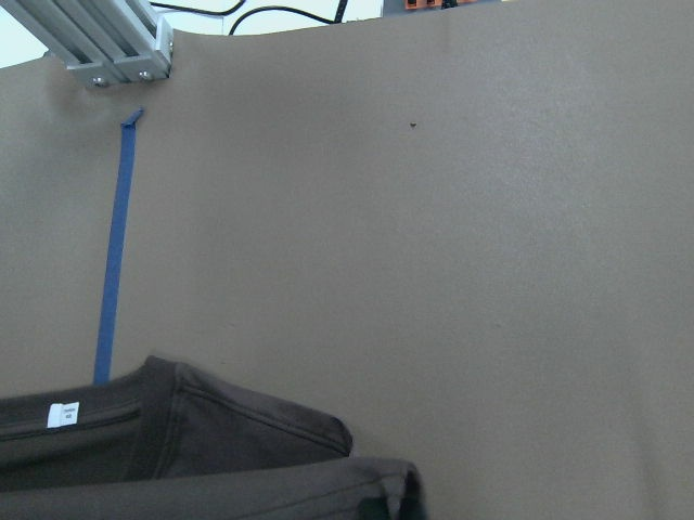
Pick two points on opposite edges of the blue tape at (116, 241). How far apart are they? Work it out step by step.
Actual size ≈ 17.3 cm
Opposite edges: (99, 383), (132, 114)
Size in pixels = √((132 − 99)² + (383 − 114)²) = 271 px
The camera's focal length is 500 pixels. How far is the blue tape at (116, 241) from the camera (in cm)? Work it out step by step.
Distance from the camera = focal length × actual size ÷ size in pixels = 500 × 17.3 ÷ 271 = 31.9 cm
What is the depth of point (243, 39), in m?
0.334
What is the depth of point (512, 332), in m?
0.260
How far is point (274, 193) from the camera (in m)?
0.302
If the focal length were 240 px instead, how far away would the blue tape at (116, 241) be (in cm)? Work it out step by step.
Distance from the camera = focal length × actual size ÷ size in pixels = 240 × 17.3 ÷ 271 = 15.3 cm
